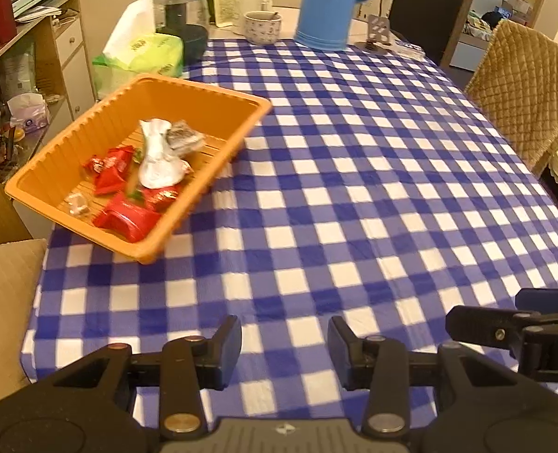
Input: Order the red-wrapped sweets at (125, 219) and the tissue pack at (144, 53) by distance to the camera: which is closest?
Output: I'd say the red-wrapped sweets.
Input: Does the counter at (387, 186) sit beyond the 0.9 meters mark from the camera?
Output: no
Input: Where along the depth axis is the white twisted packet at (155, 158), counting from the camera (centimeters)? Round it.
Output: It's roughly 38 centimeters from the lens.
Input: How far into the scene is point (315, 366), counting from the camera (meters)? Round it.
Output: It's about 0.28 meters away.
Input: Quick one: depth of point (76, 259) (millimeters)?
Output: The camera is 323 millimeters from point (76, 259).
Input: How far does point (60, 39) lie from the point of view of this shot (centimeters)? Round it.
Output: It's roughly 96 centimeters from the lens.
